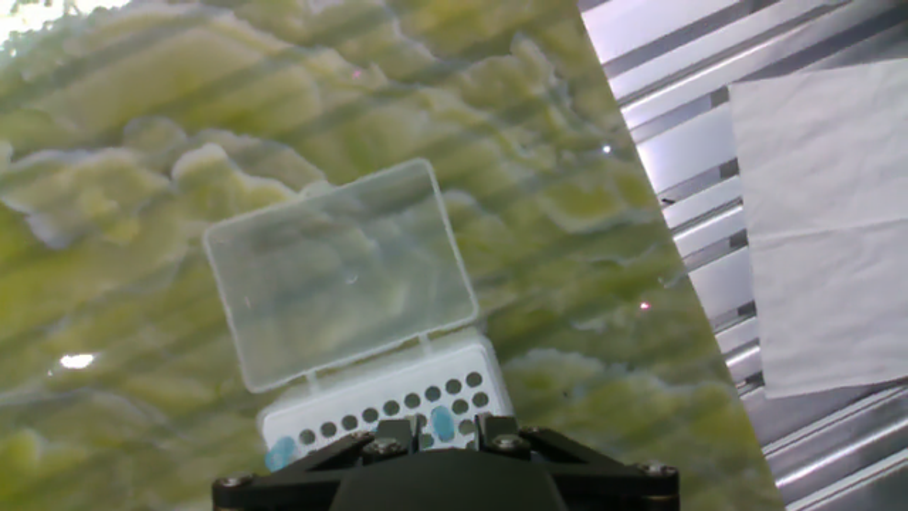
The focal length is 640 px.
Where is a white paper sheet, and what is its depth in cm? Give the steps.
Pixel: (820, 121)
Edges: (818, 73), (855, 383)
Span in pixels = sqrt((855 - 818)**2 + (383 - 73)**2) = 312 px
Actual span ~ 18.0 cm
Depth = focal length * actual span / span in pixels = 640 * 18.0 / 312 = 36.9 cm
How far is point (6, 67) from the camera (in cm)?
34.4
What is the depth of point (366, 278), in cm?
35.8
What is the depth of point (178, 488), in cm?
36.0
